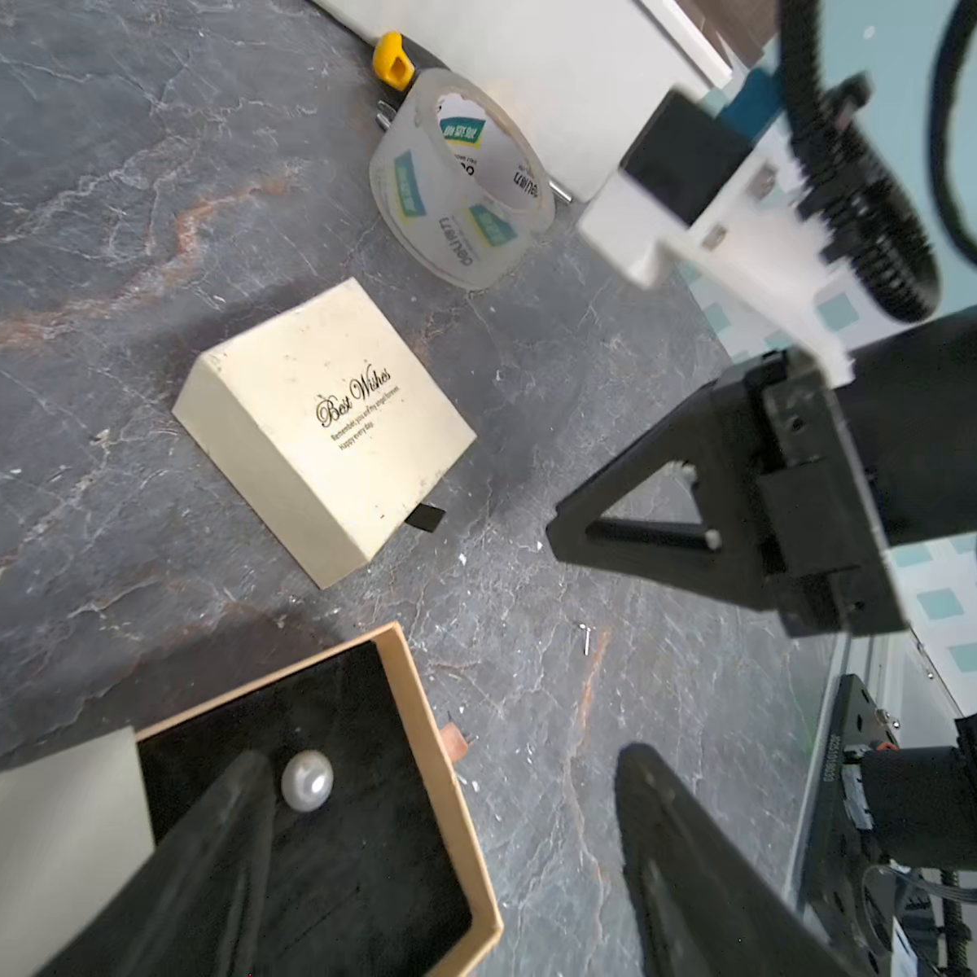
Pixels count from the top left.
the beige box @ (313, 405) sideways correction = 1.7 inches to the left
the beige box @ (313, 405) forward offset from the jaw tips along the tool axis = 4.4 inches
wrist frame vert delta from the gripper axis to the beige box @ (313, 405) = 1.0 inches up
